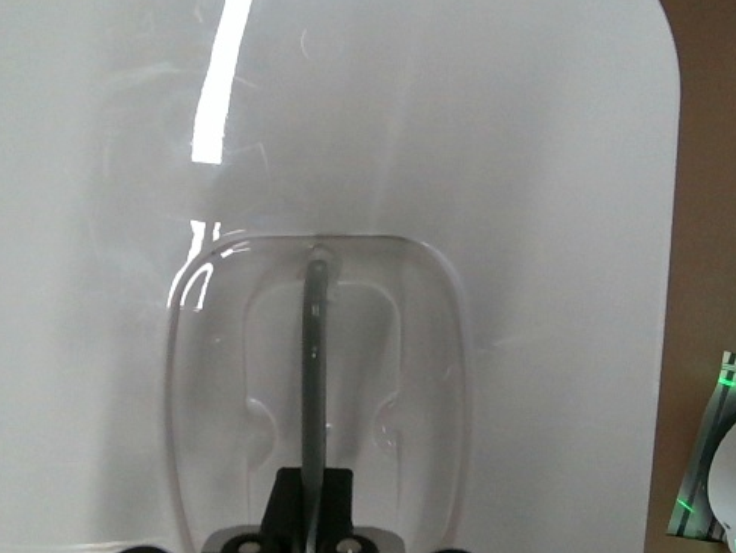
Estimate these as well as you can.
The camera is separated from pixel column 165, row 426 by 18.2 cm.
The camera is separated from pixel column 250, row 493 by 18.5 cm.
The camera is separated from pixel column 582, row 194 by 18.8 cm.
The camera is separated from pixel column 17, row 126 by 16.2 cm.
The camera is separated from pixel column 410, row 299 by 18.9 cm.
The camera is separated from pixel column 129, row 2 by 16.2 cm.
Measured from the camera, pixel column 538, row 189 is 18.7 cm away.
